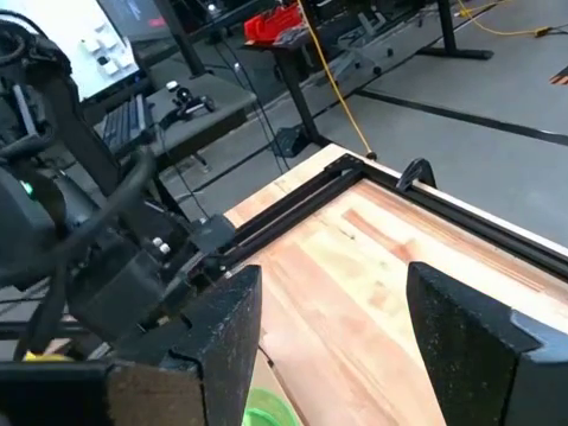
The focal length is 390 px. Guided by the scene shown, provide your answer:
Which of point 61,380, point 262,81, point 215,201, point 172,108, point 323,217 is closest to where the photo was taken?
point 61,380

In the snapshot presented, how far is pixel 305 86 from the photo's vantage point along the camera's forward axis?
3.769 meters

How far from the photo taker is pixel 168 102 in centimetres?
113.5

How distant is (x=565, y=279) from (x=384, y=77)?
3188 millimetres

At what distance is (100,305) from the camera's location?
0.896 ft

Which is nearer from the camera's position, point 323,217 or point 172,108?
point 323,217

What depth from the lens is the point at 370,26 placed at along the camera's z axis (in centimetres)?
335.8

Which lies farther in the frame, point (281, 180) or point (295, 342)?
point (281, 180)

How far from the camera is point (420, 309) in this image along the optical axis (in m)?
0.093

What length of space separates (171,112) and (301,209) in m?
0.545

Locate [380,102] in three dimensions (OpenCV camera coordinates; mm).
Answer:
(752, -860, 2978)

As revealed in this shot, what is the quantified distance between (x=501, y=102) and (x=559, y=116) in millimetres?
384

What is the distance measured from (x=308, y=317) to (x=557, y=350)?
1.604 feet

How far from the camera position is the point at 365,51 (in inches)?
148.25

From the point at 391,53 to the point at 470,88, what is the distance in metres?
1.279

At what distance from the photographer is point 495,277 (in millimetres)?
458

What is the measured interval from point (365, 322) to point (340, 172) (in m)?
0.345

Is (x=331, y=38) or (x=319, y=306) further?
(x=331, y=38)

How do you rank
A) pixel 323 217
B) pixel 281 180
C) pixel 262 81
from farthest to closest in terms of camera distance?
pixel 262 81 → pixel 281 180 → pixel 323 217

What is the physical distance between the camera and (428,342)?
0.089 m

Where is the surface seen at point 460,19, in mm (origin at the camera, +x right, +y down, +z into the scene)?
(1712, -1872, 3642)

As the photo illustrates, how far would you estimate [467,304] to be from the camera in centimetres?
7.6

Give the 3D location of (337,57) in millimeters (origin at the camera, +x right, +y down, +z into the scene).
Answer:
(502, -1454, 3587)
